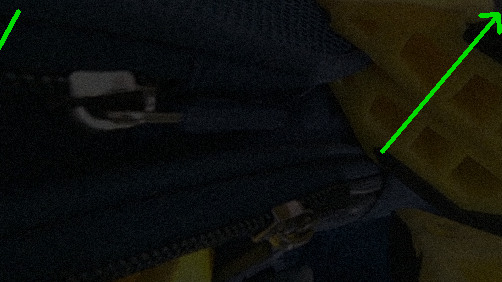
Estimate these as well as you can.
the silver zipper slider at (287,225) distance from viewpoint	9 centimeters.
